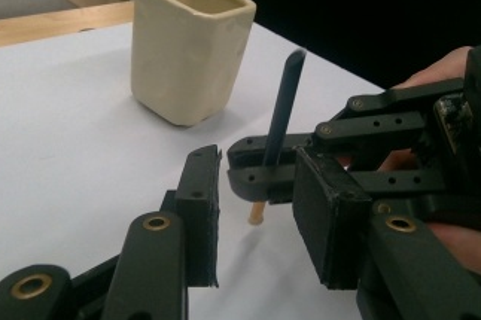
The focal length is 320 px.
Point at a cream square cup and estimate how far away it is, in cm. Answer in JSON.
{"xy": [191, 24], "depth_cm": 23.6}
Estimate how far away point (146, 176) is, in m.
0.26
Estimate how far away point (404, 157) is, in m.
0.17
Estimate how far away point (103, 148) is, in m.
0.27
